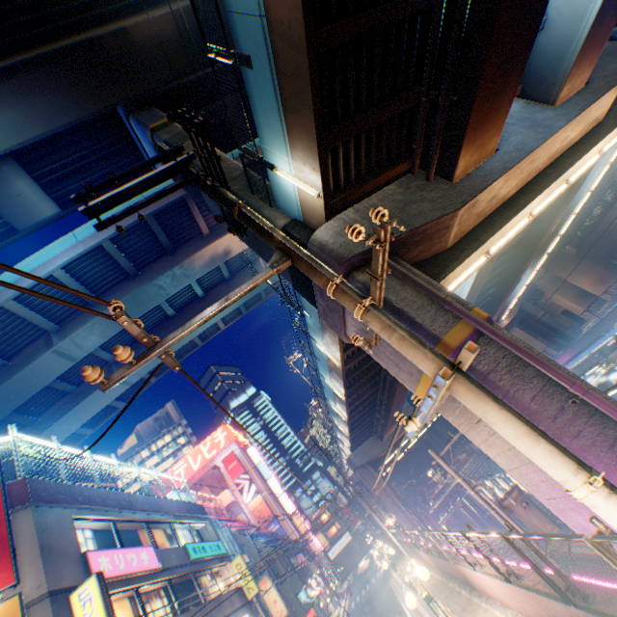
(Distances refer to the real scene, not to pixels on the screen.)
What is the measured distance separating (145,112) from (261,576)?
36090mm

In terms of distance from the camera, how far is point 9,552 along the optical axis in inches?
372

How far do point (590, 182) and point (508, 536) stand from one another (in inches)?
1187

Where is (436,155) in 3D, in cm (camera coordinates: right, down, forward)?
(341, -408, 823)

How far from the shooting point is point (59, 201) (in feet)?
59.2

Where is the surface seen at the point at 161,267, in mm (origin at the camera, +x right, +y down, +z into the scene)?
(-10596, -2953, 22234)

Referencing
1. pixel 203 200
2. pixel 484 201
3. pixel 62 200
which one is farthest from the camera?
pixel 62 200

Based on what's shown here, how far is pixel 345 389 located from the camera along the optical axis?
62.5 ft

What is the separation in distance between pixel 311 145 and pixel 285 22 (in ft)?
6.82

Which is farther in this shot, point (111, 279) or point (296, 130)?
point (111, 279)

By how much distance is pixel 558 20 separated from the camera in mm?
9031

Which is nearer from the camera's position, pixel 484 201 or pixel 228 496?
pixel 484 201

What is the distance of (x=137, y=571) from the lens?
42.2ft

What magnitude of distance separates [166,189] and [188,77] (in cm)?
1710

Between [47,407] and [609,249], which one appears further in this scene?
[609,249]

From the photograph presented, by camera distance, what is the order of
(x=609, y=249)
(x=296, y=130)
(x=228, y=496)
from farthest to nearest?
(x=228, y=496) → (x=609, y=249) → (x=296, y=130)

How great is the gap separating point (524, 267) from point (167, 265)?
30.1 m

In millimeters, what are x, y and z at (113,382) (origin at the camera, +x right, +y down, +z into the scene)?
(-1783, 674, 2818)

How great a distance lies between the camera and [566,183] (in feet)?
36.5

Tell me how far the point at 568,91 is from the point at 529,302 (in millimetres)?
53874

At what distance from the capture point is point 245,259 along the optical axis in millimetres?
21453

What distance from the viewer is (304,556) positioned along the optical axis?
44.6m

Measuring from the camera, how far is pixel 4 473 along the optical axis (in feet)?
36.2
